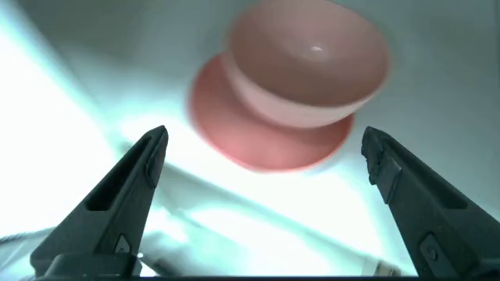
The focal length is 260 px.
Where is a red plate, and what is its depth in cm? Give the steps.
Pixel: (268, 147)
Opposite edges: (192, 93), (330, 155)
Apparent size = √((330 - 192)² + (155 - 93)²) = 151 px
Actual size ≈ 14.4 cm
Depth = focal length × actual size / apparent size = 260 × 14.4 / 151 = 24.8 cm
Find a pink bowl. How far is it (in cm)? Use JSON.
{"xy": [306, 57], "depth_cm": 25.4}
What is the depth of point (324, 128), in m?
0.228
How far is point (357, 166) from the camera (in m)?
0.232
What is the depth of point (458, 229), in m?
0.068
